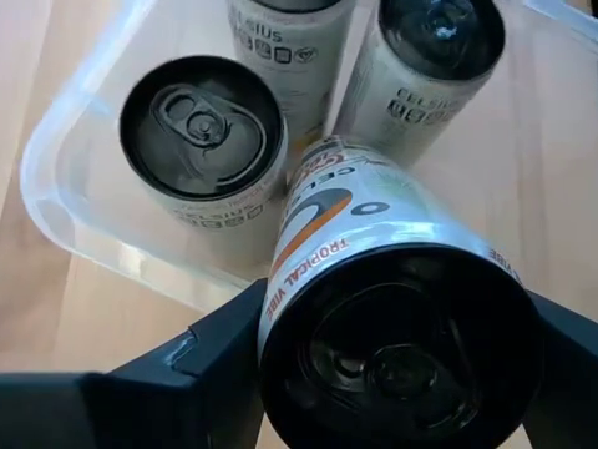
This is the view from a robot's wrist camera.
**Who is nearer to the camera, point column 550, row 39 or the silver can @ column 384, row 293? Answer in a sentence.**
In the comparison between point column 550, row 39 and the silver can @ column 384, row 293, the closer to the camera is the silver can @ column 384, row 293.

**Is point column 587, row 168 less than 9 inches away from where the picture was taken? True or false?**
False.

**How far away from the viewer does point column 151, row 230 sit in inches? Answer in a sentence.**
Point column 151, row 230 sits 11.4 inches from the camera.

